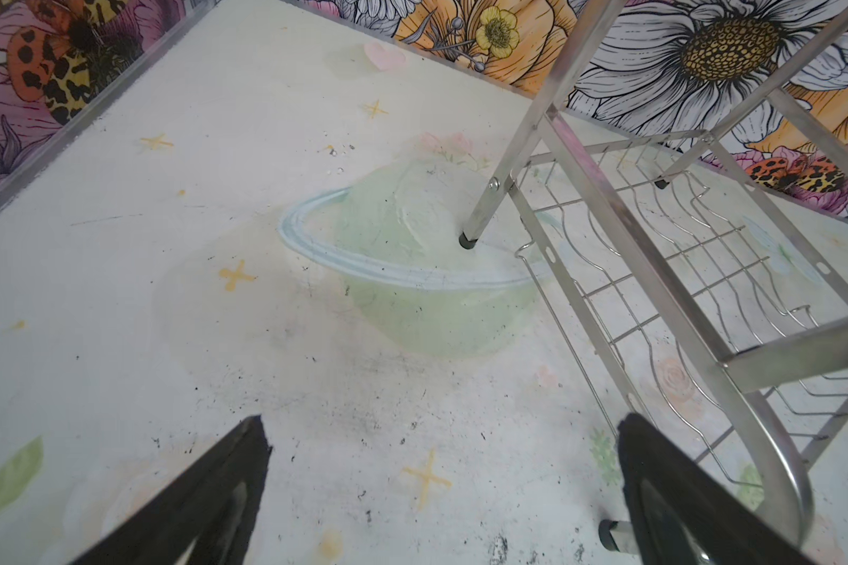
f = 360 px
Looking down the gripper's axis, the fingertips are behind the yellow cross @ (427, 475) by 81 millimeters.
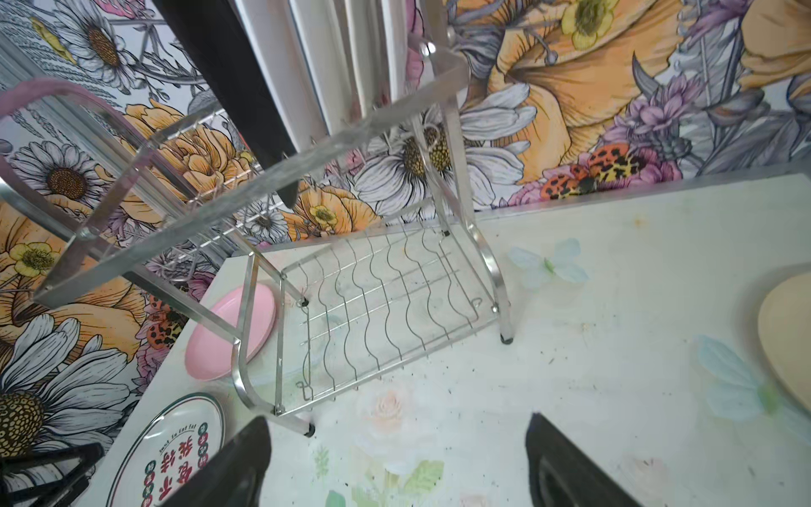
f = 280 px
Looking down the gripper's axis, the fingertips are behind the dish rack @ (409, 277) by 391 millimeters.
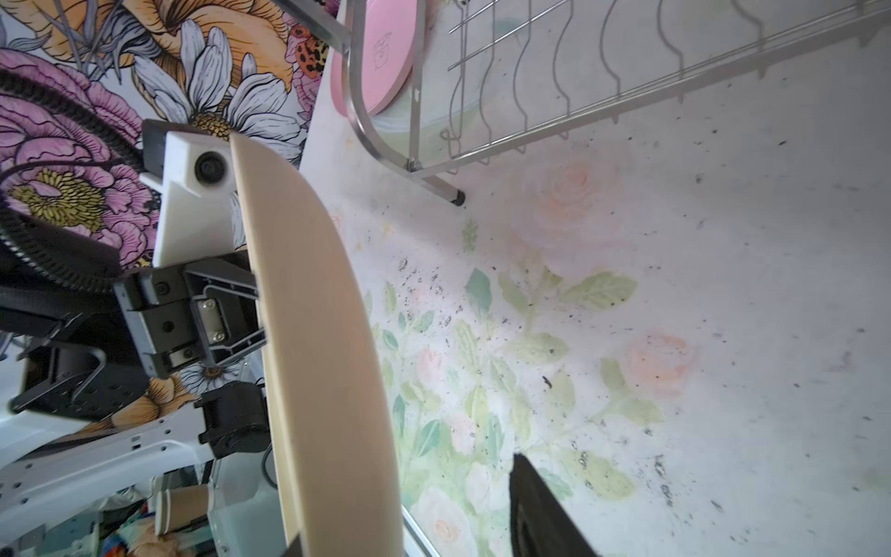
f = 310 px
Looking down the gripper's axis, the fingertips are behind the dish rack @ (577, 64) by 274 millimeters.
